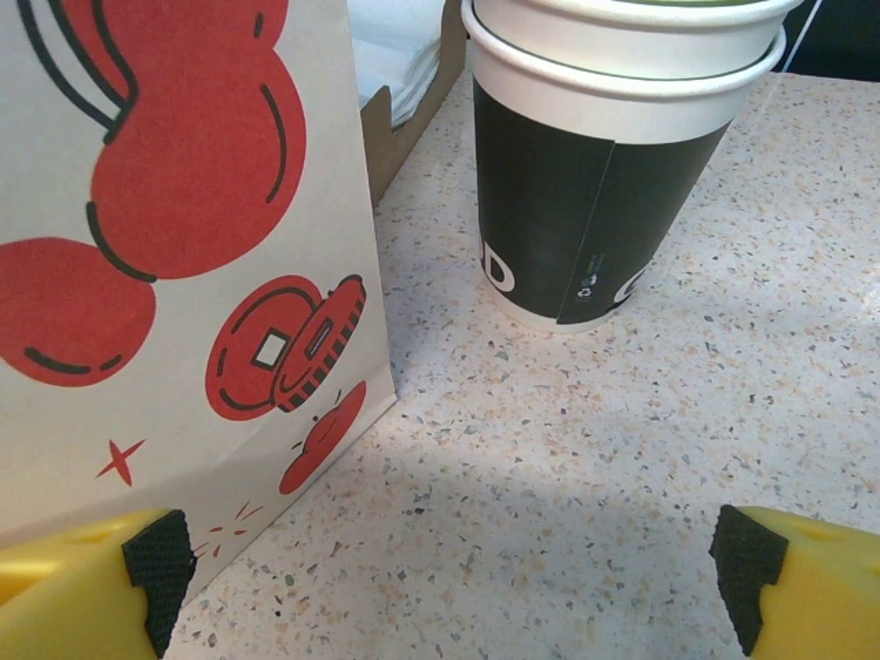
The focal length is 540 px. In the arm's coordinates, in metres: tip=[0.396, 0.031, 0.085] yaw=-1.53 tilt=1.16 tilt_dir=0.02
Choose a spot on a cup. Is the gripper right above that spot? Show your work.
Cup: pixel (655, 40)
Going straight down, the gripper lands at: (439, 632)
Gap right in the picture: about 0.046 m
Gap up in the picture: about 0.097 m
Picture right, in the arm's axes = (cos(yaw), sin(yaw)) = (cos(-1.53), sin(-1.53)) = (0.041, -0.999)
Picture up, in the arm's axes = (-sin(yaw), cos(yaw)) = (0.999, 0.041)
Move = gap right * picture right + gap up * picture up = 0.046 * (0.041, -0.999) + 0.097 * (0.999, 0.041) = (0.099, -0.042) m
New position = tip + move = (0.396, 0.031) + (0.099, -0.042) = (0.495, -0.011) m
Distance to move = sqrt(0.099^2 + (-0.042)^2) = 0.108 m
Lined up (within 0.02 m)? 0.108 >= 0.02, so no
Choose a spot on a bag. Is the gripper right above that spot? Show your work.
Bag: pixel (194, 337)
Going straight down, the gripper lands at: (439, 632)
Gap right in the picture: about -0.048 m
Gap up in the picture: about 0.030 m
Picture right, in the arm's axes = (cos(yaw), sin(yaw)) = (cos(-1.53), sin(-1.53)) = (0.041, -0.999)
Picture up, in the arm's axes = (-sin(yaw), cos(yaw)) = (0.999, 0.041)
Move = gap right * picture right + gap up * picture up = -0.048 * (0.041, -0.999) + 0.030 * (0.999, 0.041) = (0.028, 0.049) m
New position = tip + move = (0.396, 0.031) + (0.028, 0.049) = (0.424, 0.080) m
Distance to move = sqrt(0.028^2 + 0.049^2) = 0.056 m
Lined up (within 0.02 m)? 0.056 >= 0.02, so no
